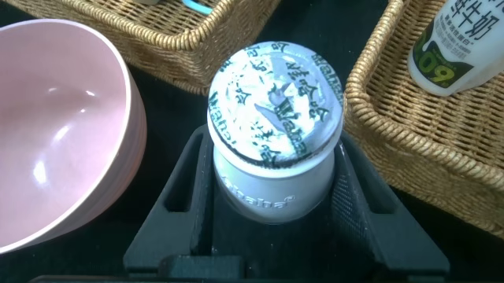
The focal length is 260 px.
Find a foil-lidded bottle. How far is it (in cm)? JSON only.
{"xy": [276, 113], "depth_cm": 7.2}
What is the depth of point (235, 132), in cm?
7.3
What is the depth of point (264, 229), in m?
0.184
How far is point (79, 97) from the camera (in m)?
0.210
